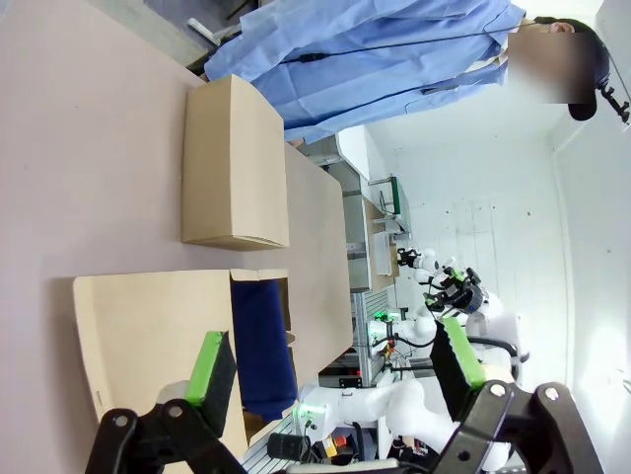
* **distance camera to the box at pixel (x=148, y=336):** 12.8 inches.
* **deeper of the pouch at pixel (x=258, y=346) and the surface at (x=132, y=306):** The pouch at pixel (x=258, y=346).
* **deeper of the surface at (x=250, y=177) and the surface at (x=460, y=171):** The surface at (x=460, y=171).
